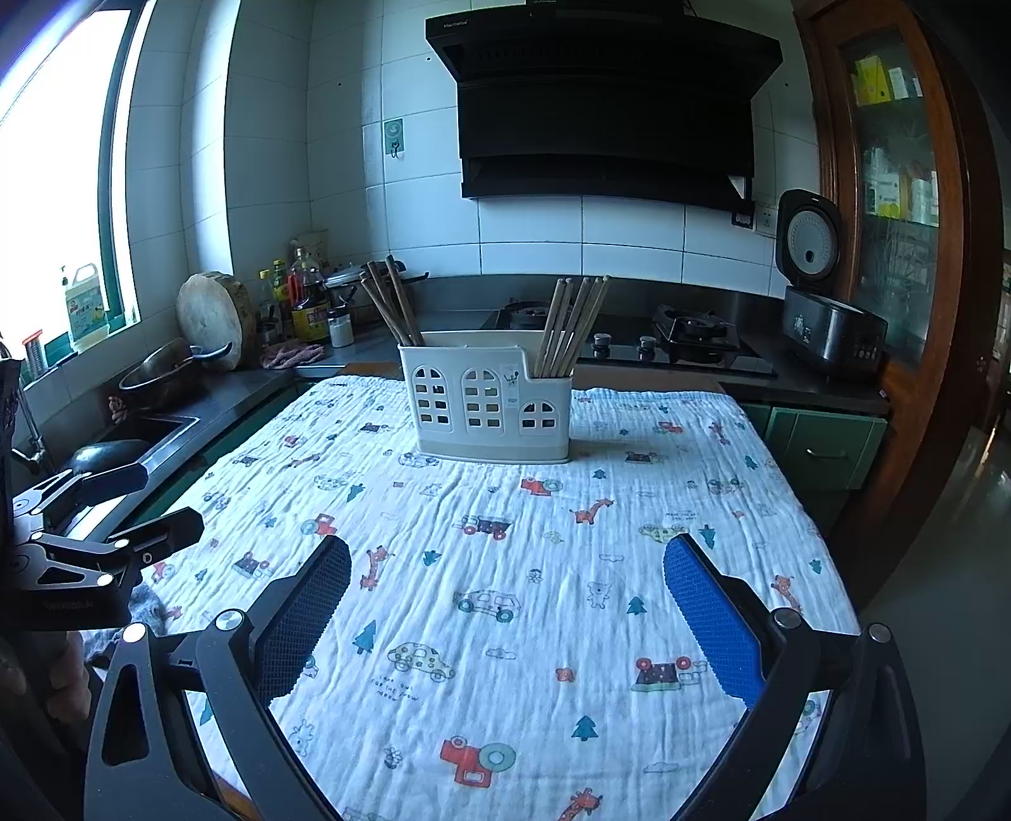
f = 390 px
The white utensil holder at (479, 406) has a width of 187 mm.
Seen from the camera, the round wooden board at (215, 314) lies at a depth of 798 mm.
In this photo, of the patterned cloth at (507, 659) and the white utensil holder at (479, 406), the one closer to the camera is the patterned cloth.
